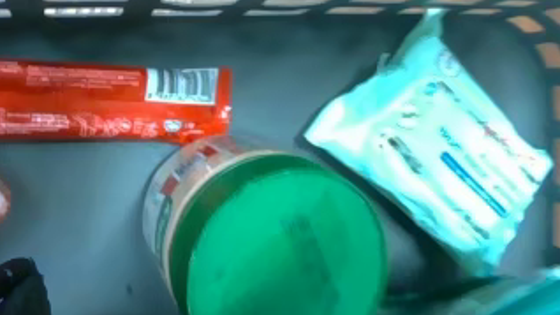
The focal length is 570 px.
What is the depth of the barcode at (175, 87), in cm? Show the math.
Actual size: about 2.9 cm
Edge pixels: (147, 87), (215, 87)
Apparent size = 215 - 147 = 68 px
Depth = focal length * actual size / apparent size = 570 * 2.9 / 68 = 24.3 cm
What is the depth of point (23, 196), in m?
0.22
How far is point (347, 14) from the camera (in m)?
0.26
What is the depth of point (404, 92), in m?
0.25
